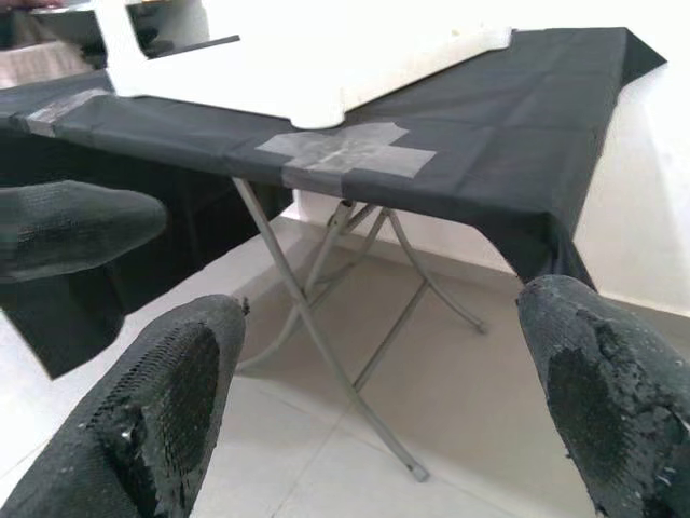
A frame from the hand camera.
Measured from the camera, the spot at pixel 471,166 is 0.323m away.
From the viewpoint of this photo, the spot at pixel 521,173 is 0.308m away.
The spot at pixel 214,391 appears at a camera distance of 0.081m.
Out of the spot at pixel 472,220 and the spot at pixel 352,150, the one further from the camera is the spot at pixel 352,150.
